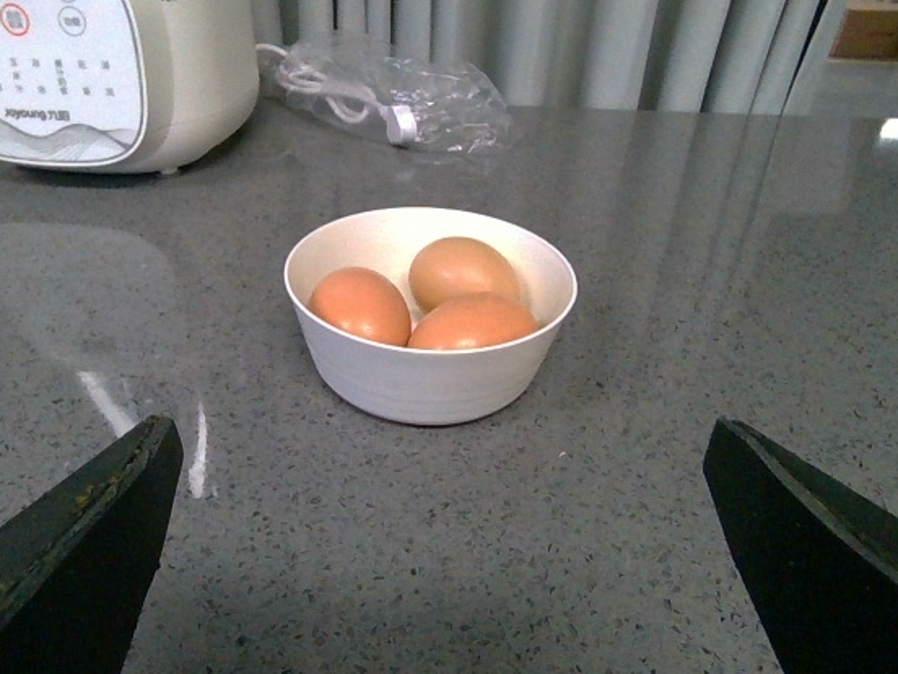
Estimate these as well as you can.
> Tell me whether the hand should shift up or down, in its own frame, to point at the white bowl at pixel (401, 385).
down
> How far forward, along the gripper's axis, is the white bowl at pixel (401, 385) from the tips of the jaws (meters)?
0.107 m
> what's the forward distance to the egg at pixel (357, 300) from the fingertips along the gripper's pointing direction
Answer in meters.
0.144 m
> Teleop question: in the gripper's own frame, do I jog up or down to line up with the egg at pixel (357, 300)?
down
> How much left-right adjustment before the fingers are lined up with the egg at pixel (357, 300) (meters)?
0.017 m left
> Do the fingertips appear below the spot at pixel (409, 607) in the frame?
no
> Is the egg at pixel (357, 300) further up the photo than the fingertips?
yes
